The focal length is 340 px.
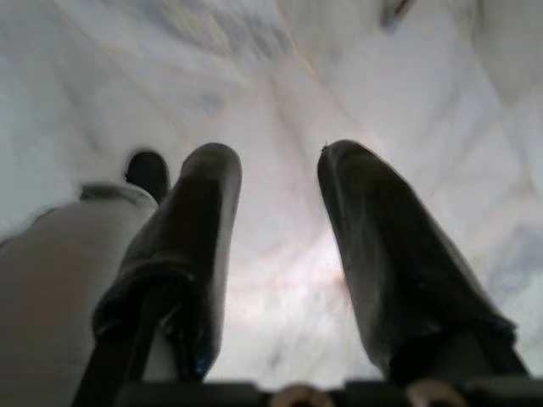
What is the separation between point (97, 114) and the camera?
1.776ft

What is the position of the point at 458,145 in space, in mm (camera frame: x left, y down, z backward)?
(-391, -109, -697)

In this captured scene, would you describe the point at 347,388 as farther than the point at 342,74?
No

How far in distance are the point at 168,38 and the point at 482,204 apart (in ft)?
2.349

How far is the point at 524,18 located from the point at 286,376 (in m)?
0.900

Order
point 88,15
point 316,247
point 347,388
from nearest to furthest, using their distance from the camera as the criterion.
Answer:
point 347,388, point 88,15, point 316,247

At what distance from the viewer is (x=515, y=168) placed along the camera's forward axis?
752mm

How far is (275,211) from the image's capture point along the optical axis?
2.044 feet

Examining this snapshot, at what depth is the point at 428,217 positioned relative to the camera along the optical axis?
7.1 centimetres

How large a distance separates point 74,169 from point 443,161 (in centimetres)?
68.7

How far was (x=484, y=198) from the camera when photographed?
0.742m

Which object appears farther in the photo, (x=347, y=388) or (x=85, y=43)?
(x=85, y=43)

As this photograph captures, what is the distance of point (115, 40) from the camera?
1.740ft

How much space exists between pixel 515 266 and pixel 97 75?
3.137ft

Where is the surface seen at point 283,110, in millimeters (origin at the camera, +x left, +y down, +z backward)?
(-25, -154, -600)

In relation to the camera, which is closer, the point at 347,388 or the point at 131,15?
the point at 347,388

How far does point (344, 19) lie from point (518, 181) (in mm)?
538

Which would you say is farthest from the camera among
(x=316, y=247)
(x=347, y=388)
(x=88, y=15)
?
(x=316, y=247)

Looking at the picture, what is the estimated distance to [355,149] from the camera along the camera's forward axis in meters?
0.087

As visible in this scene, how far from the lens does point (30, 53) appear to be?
20.17 inches

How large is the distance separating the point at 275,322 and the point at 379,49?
547mm

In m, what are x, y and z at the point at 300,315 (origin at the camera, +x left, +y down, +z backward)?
(-0.061, 0.229, -0.664)

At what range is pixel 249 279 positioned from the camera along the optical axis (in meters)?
0.630
